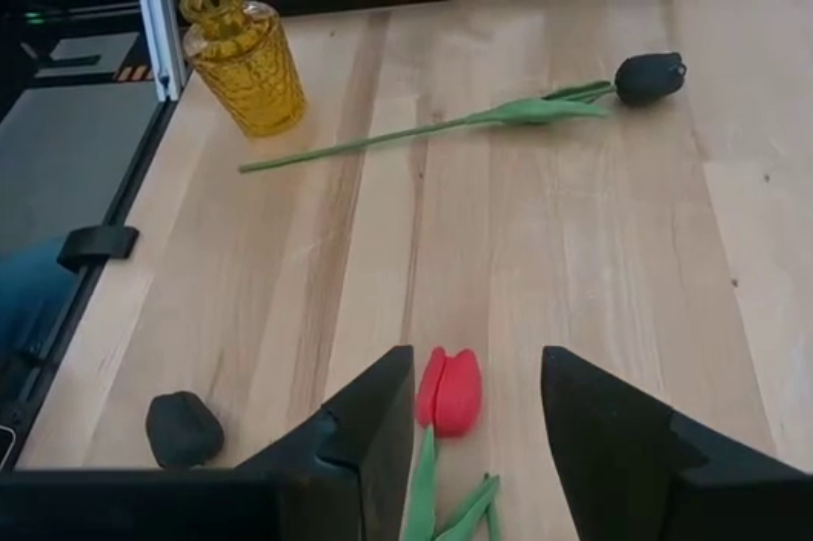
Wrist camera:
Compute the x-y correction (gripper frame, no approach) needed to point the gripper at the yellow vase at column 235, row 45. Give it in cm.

15.0 cm to the left / 8.8 cm up

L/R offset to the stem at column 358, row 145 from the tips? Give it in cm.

7.0 cm to the left

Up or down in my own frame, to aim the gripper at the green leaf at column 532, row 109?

Up

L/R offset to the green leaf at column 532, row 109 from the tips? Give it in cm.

5.9 cm to the right

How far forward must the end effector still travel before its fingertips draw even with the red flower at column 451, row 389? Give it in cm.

Approx. 12.0 cm

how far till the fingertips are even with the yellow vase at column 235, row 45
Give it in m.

Approx. 0.284 m

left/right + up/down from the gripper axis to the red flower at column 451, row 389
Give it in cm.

0.3 cm to the left / 8.5 cm down

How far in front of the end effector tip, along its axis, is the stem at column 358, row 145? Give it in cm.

Approx. 29.9 cm

